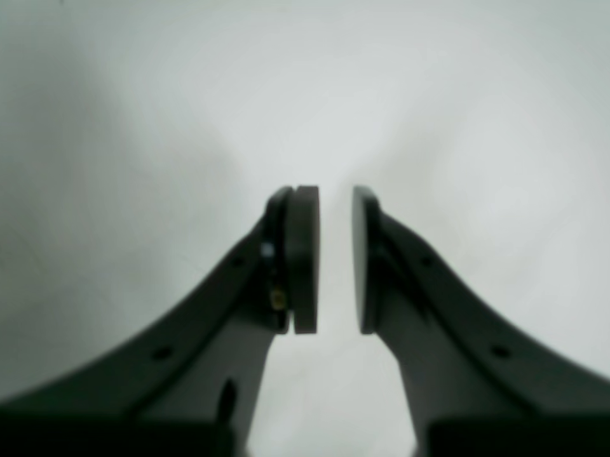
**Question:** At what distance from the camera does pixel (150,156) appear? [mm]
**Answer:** About 254 mm

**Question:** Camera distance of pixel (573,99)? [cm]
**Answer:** About 29.4 cm

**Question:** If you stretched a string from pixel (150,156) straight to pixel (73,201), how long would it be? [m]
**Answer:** About 0.057 m

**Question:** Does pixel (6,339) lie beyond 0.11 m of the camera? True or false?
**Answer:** True

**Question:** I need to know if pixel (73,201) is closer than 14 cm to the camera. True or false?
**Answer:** False

